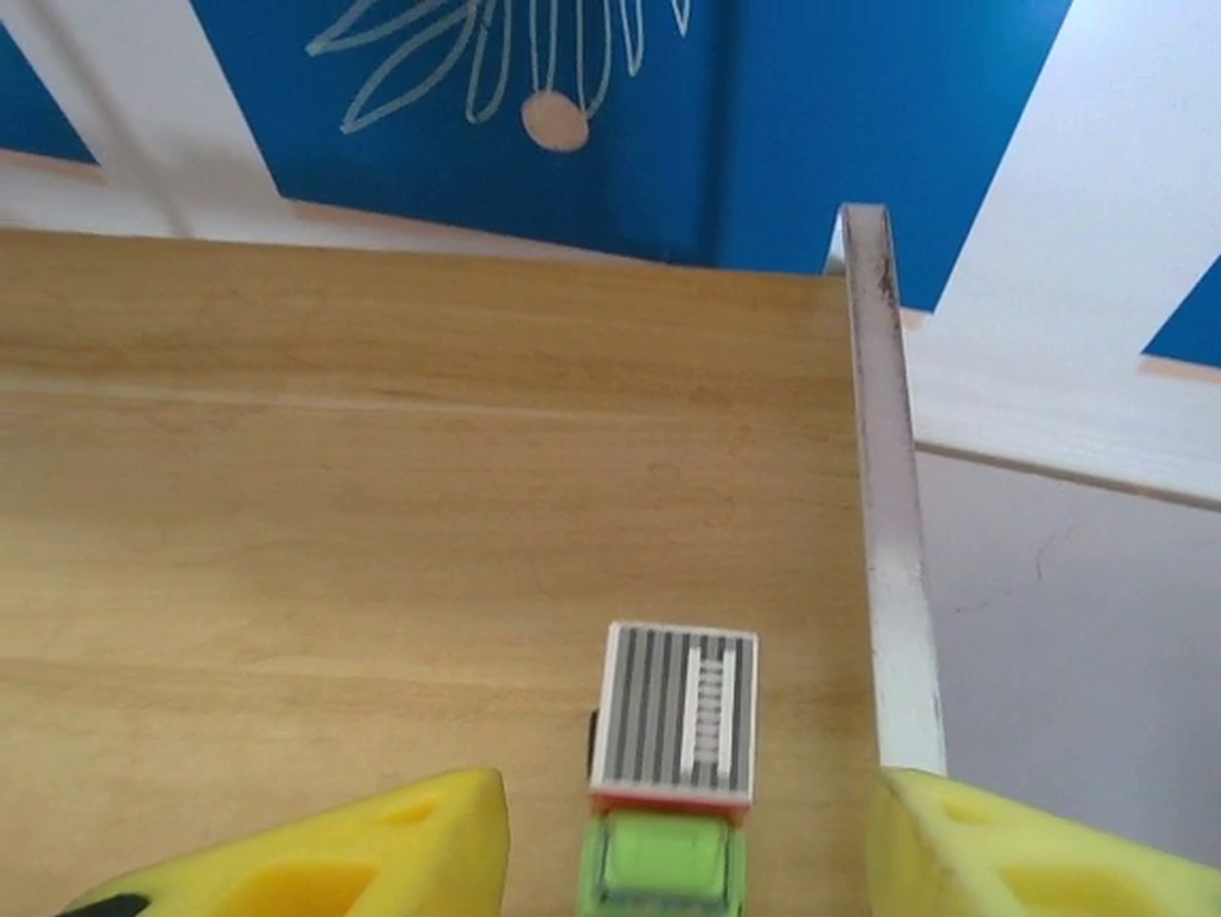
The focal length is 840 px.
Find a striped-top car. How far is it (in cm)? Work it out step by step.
Pixel: (673, 724)
Endpoints: (589, 779), (751, 790)
Size in pixels = sqrt((751 - 589)^2 + (790 - 779)^2) = 162 px
Physical size ≈ 2.5 cm
Depth = focal length * physical size / size in pixels = 840 * 2.5 / 162 = 13.0 cm
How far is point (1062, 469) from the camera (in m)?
0.607
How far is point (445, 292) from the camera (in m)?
0.225
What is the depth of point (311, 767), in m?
0.165
